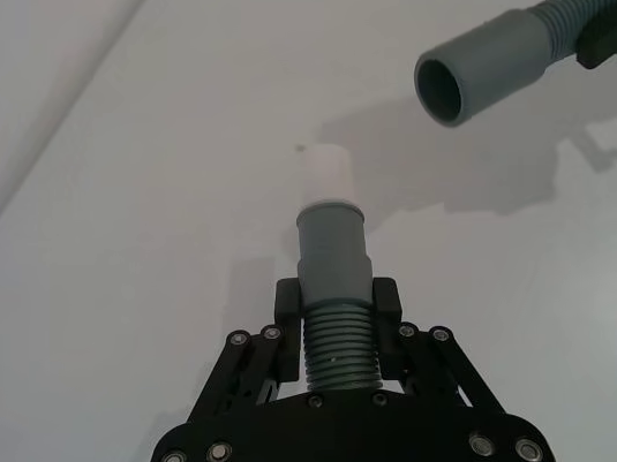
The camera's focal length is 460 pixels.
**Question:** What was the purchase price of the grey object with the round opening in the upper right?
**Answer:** The price of that object cannot be determined from the photo.

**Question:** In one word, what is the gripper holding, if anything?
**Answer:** Hose

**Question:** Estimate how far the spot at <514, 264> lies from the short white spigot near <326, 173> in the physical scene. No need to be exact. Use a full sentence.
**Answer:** A string stretched from the short white spigot near <326, 173> to the spot at <514, 264> would measure 100 mm.

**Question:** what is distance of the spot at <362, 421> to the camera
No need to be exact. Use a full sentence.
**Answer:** From where the picture was taken, the spot at <362, 421> is about 95 mm away.

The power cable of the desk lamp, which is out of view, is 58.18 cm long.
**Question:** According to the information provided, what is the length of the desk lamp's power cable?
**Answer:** It is 58.18 cm.

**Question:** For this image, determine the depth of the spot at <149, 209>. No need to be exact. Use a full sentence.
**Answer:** The distance from the camera to the spot at <149, 209> comes out to 242 mm.

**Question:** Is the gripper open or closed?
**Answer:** The gripper is closed around an object.

